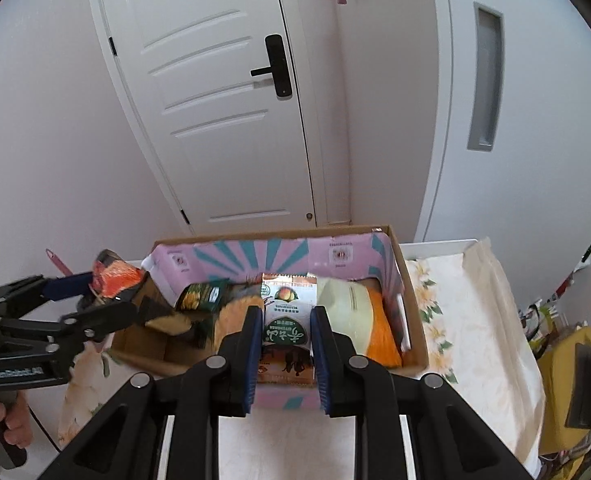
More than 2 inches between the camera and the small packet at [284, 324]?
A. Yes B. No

A

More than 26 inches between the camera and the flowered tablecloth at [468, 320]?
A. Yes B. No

B

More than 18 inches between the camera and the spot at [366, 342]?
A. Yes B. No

B

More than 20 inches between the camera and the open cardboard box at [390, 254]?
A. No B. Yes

A

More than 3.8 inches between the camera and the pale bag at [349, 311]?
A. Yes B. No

A

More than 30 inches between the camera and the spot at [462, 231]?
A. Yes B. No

B

